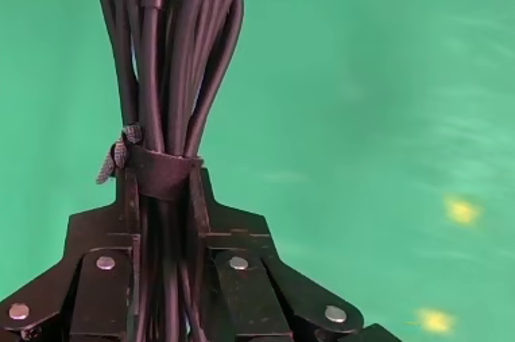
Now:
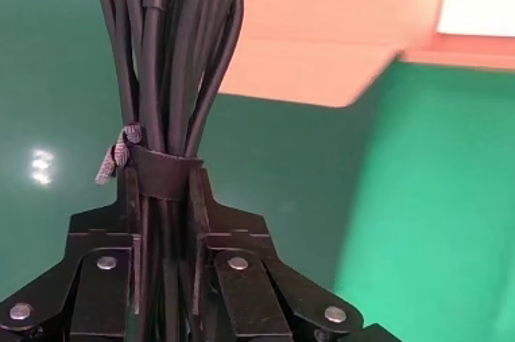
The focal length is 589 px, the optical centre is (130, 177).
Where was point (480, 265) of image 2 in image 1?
[80, 113]
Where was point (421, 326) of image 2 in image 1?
[36, 190]
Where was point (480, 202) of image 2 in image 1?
[74, 44]
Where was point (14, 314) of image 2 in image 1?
on the gripper
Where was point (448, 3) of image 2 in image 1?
out of view
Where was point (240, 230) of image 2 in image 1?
on the gripper
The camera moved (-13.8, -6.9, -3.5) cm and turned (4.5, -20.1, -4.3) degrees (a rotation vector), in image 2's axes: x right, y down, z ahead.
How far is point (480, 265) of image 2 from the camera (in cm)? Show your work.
Match in image 1: (80, 113)
Lens distortion: small
With the camera's turn undone = (80, 113) rotated by (-4.5, 20.1, 4.3) degrees = (294, 163)
Parallax in x = 294 - 480 = -186 px
Pixels from centre = 294 - 130 = 164 px
Depth = (focal length * move right - pixels from centre * move ahead) / parallax = (589 * (-13.8) - 164 * (-3.5)) / (-186) = (-8128.2 - (-574)) / (-186) = -7554.2 / (-186) = 40.6 cm
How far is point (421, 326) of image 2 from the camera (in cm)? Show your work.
Match in image 1: (36, 190)
Lens distortion: small
With the camera's turn undone = (36, 190) rotated by (-4.5, 20.1, 4.3) degrees = (242, 238)
Parallax in x = 242 - 421 = -179 px
Pixels from centre = 242 - 130 = 112 px
Depth = (focal length * move right - pixels from centre * move ahead) / parallax = (589 * (-13.8) - 112 * (-3.5)) / (-179) = (-8128.2 - (-392)) / (-179) = -7736.2 / (-179) = 43.2 cm
